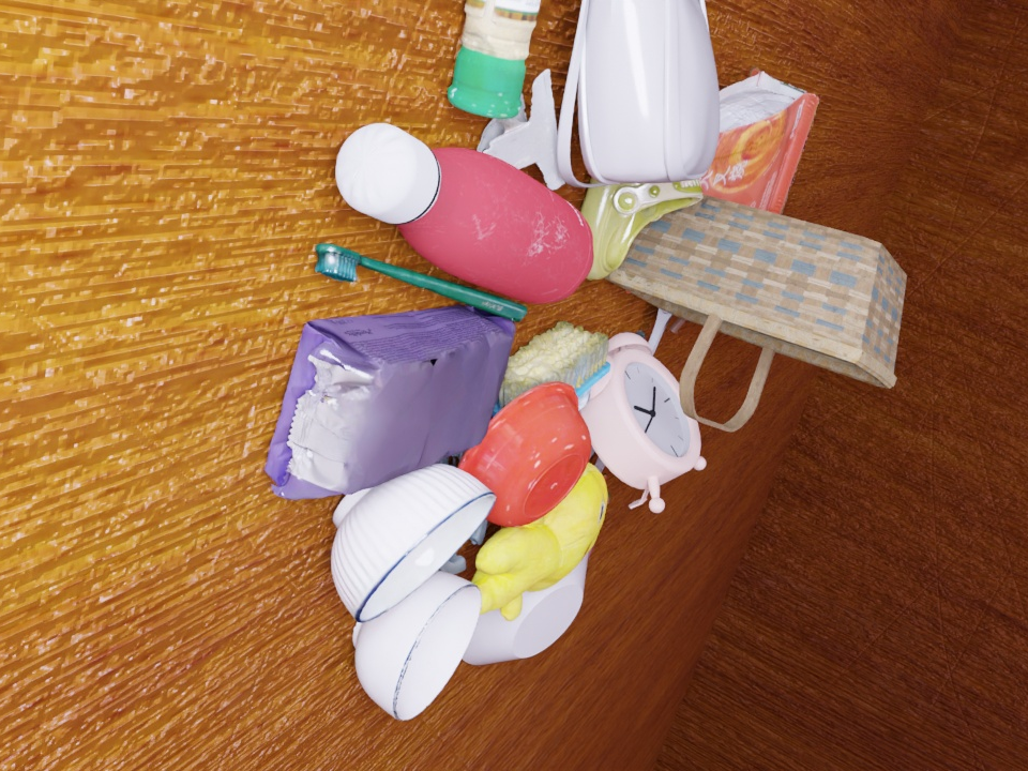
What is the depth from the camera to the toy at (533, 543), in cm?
87.2
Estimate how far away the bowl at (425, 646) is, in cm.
75.2
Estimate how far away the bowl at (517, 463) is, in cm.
74.2
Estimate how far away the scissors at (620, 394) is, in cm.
104.6
